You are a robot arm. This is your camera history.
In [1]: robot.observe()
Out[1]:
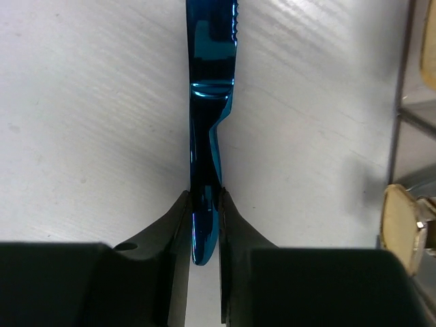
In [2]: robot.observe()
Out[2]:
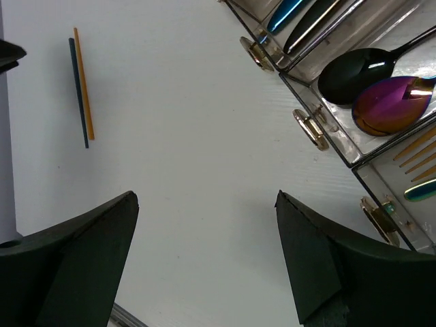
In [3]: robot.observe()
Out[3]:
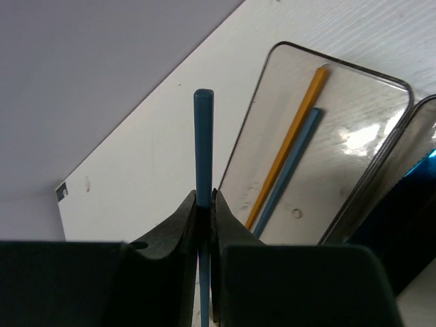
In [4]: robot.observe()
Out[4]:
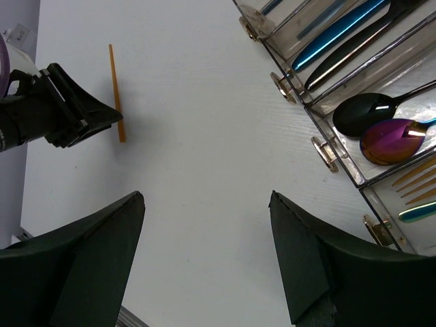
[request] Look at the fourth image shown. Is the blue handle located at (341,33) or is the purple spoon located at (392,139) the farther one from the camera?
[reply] The blue handle
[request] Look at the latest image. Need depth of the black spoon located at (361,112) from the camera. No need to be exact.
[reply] Approximately 24 centimetres
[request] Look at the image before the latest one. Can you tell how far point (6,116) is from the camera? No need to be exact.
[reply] Approximately 32 centimetres
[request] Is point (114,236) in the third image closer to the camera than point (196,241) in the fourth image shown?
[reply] Nope
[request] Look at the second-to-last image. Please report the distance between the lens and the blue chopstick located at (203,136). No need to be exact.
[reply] Approximately 10 centimetres
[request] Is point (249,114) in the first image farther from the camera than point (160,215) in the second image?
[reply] Nope
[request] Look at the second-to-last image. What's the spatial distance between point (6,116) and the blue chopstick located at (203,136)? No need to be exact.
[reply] Approximately 33 centimetres
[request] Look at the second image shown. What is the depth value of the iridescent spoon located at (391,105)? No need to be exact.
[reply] Approximately 18 centimetres
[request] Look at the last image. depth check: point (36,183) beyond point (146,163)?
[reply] Yep
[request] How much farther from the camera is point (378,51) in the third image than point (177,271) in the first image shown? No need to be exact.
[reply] 8 centimetres
